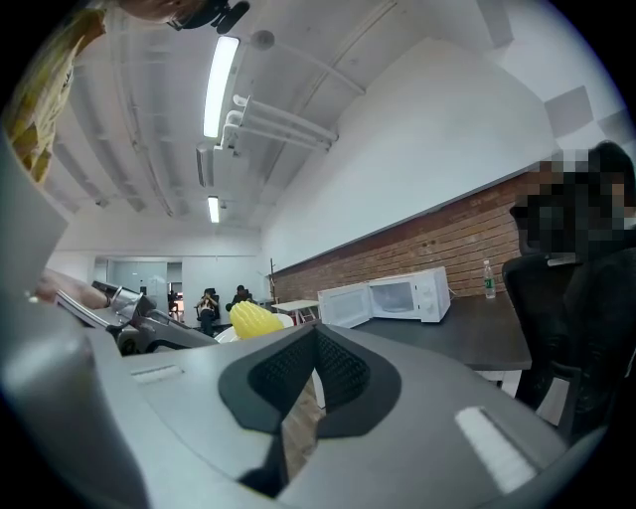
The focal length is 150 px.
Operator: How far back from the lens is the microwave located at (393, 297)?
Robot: The depth is 106.4 centimeters.
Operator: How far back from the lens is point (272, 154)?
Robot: The depth is 227.7 centimeters.
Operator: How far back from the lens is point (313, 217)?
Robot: The depth is 215.8 centimeters.
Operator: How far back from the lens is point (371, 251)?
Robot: The depth is 150.0 centimeters.
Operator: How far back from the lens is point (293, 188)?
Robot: The depth is 272.3 centimeters.
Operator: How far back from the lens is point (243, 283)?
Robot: The depth is 423.3 centimeters.
